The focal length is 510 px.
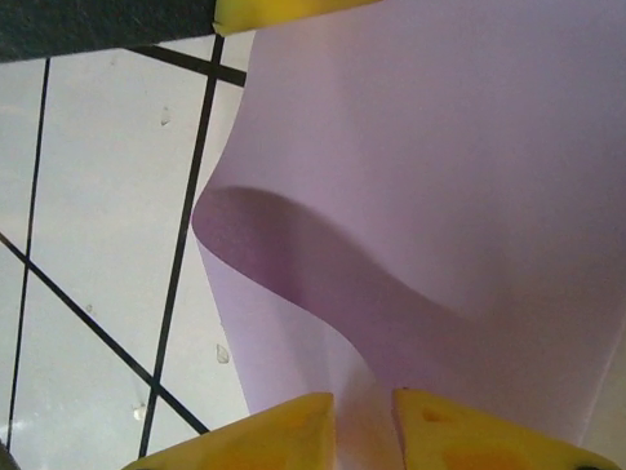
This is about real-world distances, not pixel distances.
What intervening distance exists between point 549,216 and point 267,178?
6.9 centimetres

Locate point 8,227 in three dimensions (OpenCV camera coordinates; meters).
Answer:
(-0.137, -0.003, 0.238)

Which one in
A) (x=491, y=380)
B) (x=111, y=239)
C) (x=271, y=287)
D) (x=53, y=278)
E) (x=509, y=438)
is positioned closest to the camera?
(x=509, y=438)

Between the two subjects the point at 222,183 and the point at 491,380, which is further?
the point at 222,183

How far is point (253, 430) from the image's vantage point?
7.6cm

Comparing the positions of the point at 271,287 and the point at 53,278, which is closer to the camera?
the point at 271,287

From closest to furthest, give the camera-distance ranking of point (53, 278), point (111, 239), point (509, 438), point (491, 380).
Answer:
point (509, 438), point (491, 380), point (111, 239), point (53, 278)

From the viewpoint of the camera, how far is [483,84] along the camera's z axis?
91mm

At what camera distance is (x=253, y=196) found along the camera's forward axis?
0.133 m

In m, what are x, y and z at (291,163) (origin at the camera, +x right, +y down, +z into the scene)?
(-0.005, -0.017, 0.123)

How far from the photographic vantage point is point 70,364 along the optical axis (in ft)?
0.680

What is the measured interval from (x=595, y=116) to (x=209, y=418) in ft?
0.417

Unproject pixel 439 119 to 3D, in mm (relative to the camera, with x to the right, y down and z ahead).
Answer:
(25, -22, 97)

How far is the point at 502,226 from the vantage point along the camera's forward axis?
0.090 meters

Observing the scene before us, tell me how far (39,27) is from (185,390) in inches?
4.51

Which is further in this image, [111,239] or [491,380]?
[111,239]

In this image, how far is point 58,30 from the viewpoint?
0.072 meters

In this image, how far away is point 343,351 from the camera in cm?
11.6

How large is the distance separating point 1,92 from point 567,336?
0.812ft

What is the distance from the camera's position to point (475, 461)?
2.76 inches

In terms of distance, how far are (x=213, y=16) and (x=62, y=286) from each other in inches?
6.52

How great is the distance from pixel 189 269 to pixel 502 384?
0.095 metres

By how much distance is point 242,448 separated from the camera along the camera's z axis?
0.072m
